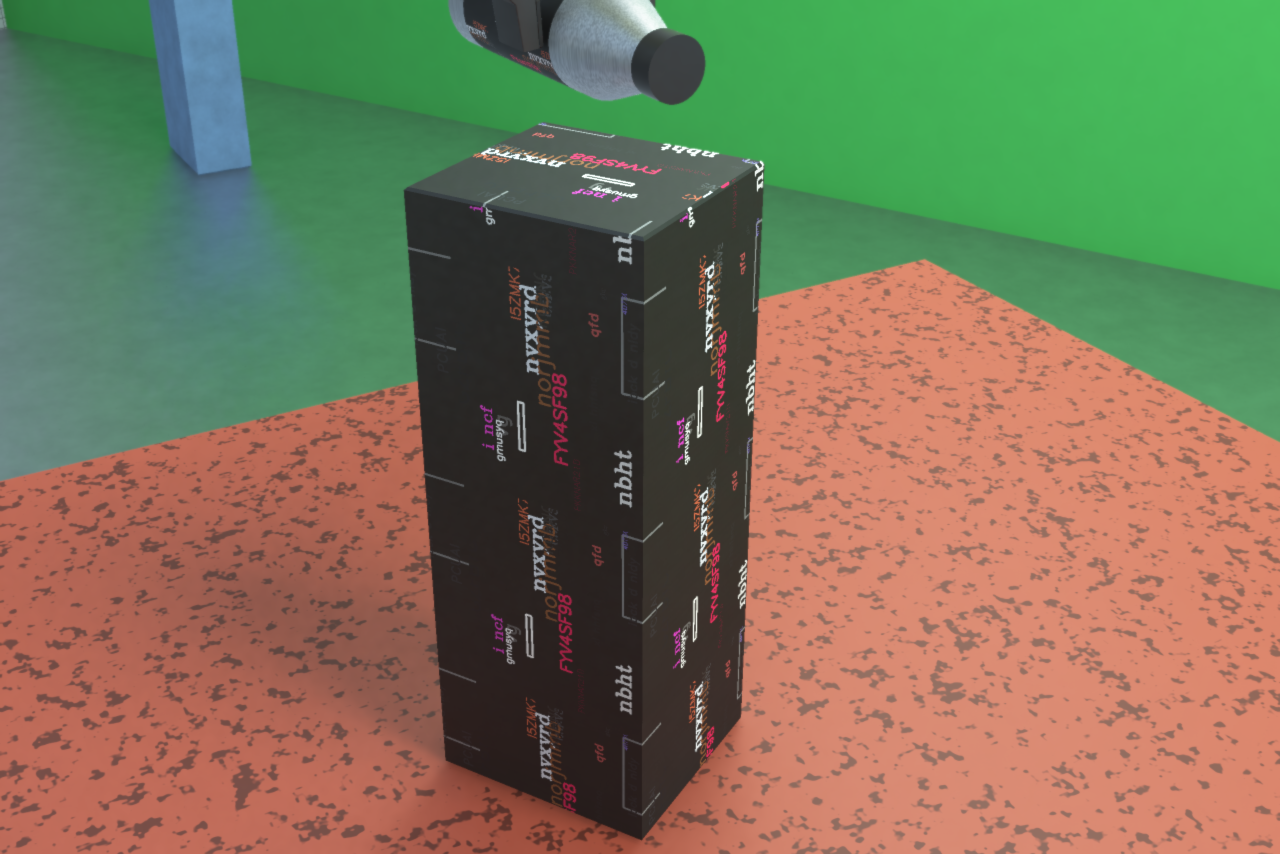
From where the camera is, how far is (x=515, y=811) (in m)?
0.486

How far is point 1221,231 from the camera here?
9.051ft

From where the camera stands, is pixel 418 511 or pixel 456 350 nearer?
pixel 456 350

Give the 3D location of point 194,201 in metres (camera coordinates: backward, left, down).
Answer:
(-3.126, 0.898, -0.454)

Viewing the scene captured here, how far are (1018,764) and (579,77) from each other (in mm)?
352

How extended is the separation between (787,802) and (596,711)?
0.246 ft

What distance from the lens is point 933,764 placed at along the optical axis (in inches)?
19.93

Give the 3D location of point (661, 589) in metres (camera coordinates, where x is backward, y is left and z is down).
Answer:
(-0.441, -0.006, 0.046)

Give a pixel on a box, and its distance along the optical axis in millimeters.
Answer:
(588, 458), 420 millimeters

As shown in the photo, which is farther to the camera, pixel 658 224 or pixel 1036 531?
pixel 1036 531

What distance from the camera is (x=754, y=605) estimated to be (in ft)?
1.920

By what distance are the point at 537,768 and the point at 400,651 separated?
96mm

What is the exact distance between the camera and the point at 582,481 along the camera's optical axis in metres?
0.425

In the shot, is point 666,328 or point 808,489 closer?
point 666,328

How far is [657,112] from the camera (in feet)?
10.823

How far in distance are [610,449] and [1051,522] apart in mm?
287

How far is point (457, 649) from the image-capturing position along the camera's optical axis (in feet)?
1.575

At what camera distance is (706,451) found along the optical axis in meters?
0.446
